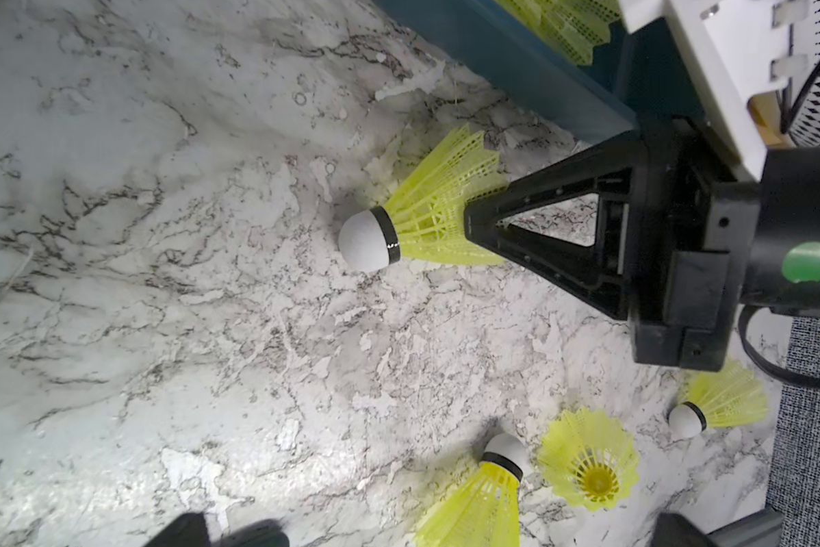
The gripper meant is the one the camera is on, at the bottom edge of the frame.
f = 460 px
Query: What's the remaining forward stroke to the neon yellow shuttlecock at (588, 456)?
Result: About 6.7 inches.
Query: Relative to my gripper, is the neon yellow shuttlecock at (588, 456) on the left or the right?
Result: Right.
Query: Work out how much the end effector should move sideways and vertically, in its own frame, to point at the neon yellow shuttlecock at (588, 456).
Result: 4.6 inches right; 6.4 inches down.
